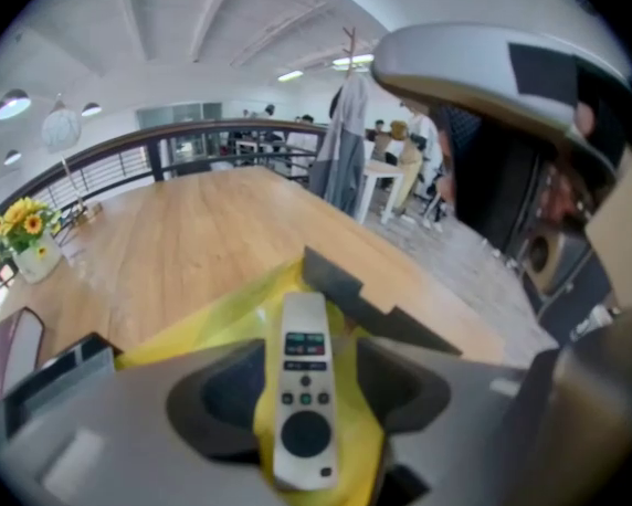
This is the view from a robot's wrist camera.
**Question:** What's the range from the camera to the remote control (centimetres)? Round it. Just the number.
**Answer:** 9

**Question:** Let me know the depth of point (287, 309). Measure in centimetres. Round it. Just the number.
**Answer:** 15

